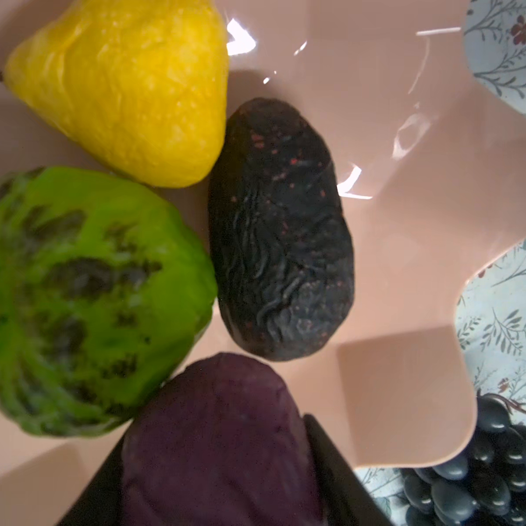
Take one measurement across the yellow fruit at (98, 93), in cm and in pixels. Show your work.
Actual size: about 5.8 cm
Opposite edges: (14, 93), (225, 93)
Apparent size = 225 - 14 = 211 px
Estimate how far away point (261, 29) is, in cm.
11.1
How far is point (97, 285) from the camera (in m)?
0.06
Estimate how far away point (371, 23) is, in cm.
10.4
